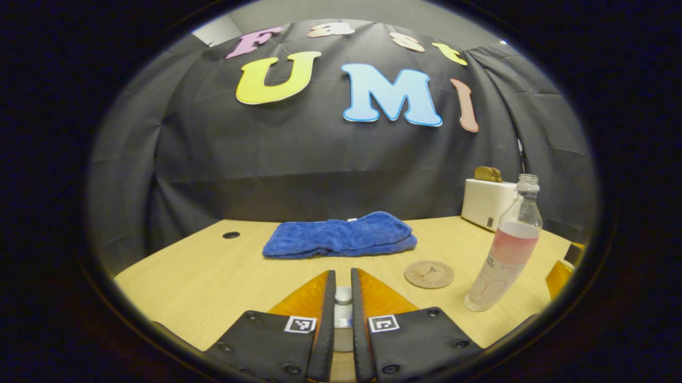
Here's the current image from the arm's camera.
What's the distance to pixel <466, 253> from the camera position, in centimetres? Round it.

Roughly 30 centimetres.

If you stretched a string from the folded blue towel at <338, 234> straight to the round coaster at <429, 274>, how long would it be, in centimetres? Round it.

The distance is about 23 centimetres.

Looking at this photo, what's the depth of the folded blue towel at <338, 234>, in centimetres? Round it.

Its depth is about 39 centimetres.

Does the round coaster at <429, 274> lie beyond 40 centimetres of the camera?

No.

